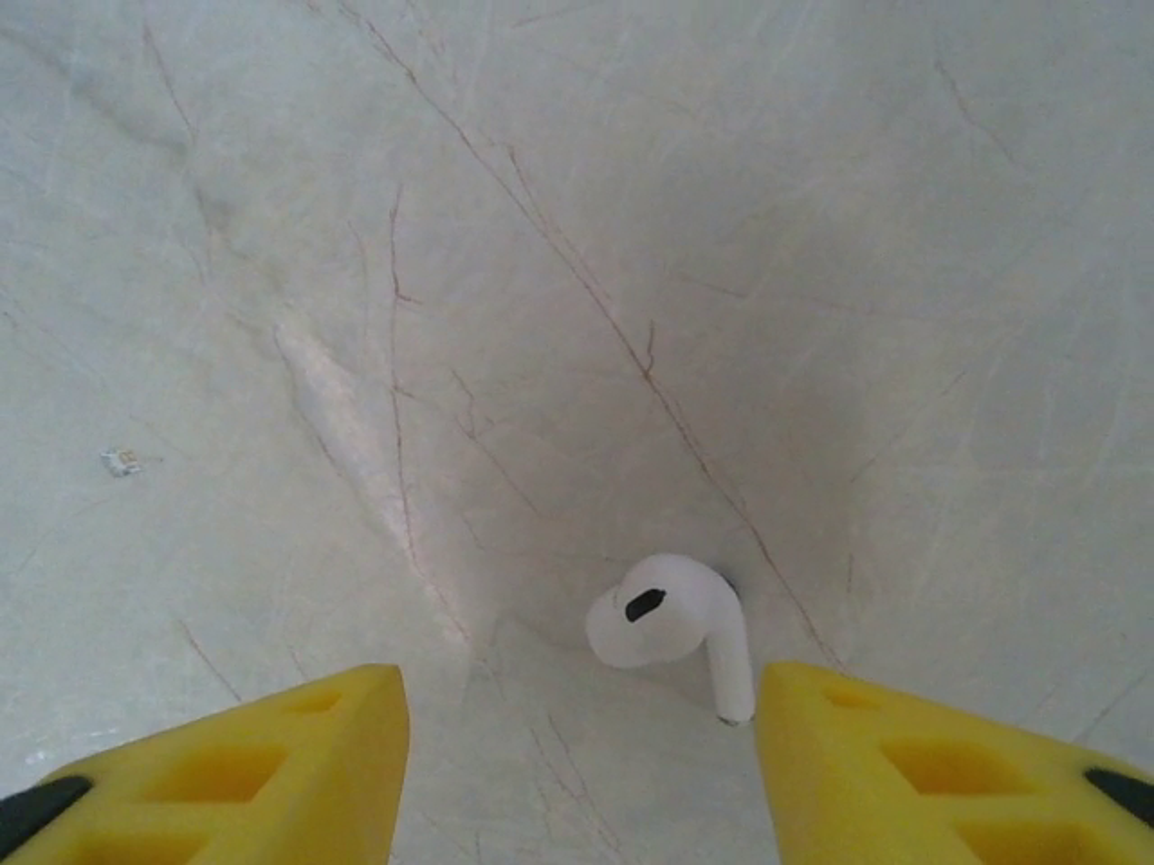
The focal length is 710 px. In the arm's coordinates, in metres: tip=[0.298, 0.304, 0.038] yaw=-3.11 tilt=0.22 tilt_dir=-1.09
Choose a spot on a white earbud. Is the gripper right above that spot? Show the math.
White earbud: pixel (669, 622)
Where the gripper would land: (594, 608)
Offset right in the picture ≈ 0.012 m
Offset up in the picture ≈ 0.002 m
Picture right, in the arm's axes = (cos(yaw), sin(yaw)) = (cos(-3.11), sin(-3.11)) = (-1.000, -0.032)
Picture up, in the arm's axes = (-sin(yaw), cos(yaw)) = (0.032, -1.000)
Move = offset right × picture right + offset up × picture up = 0.012 × (-1.000, -0.032) + 0.002 × (0.032, -1.000) = (-0.012, -0.002) m
Target = tip + move = (0.298, 0.304) + (-0.012, -0.002) = (0.286, 0.302) m
Distance to move = √((-0.012)² + (-0.002)²) = 0.012 m
Lined up (within 0.02 m)? 0.012 < 0.02, so yes
